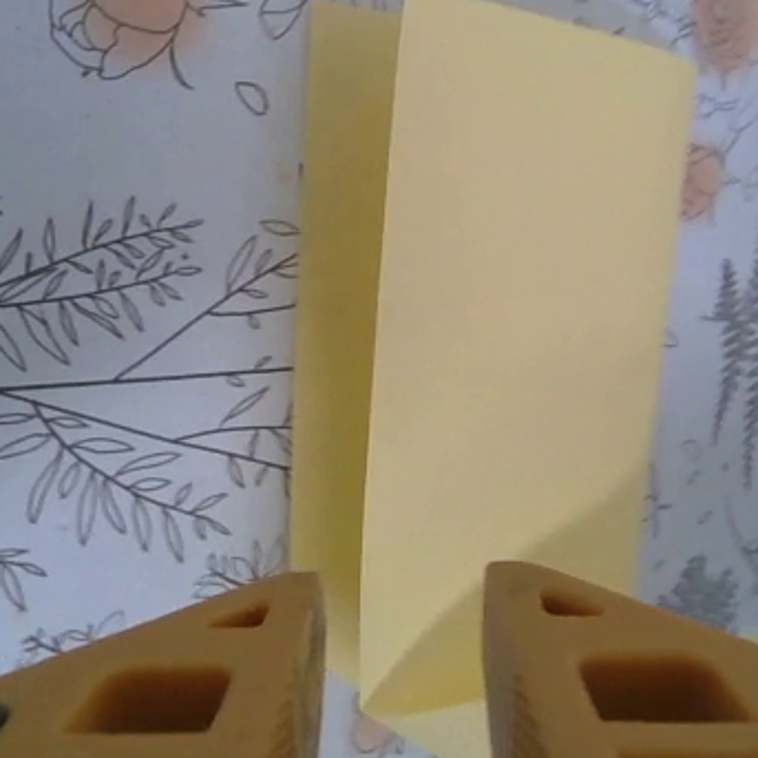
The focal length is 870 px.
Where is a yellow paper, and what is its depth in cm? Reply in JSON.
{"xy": [496, 158], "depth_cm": 14.1}
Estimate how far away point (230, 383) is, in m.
0.13
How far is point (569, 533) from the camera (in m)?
0.18
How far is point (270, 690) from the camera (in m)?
0.07
